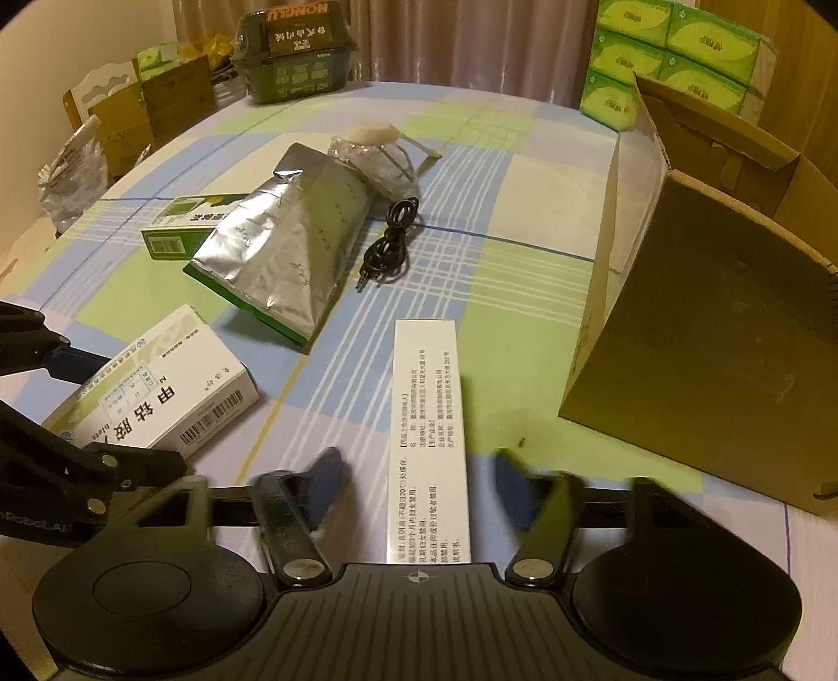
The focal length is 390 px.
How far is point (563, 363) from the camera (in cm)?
20.5
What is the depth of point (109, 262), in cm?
26.4
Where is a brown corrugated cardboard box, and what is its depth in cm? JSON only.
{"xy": [718, 336], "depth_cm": 11.0}
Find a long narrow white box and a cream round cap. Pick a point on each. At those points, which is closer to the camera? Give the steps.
Long narrow white box: pixel (427, 435), depth ≈ 13.0 cm
Cream round cap: pixel (375, 139), depth ≈ 25.5 cm
Depths: 13.0 < 25.5
Closer: long narrow white box
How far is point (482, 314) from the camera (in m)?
0.23
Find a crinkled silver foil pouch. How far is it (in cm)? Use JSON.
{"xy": [294, 252], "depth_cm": 20.8}
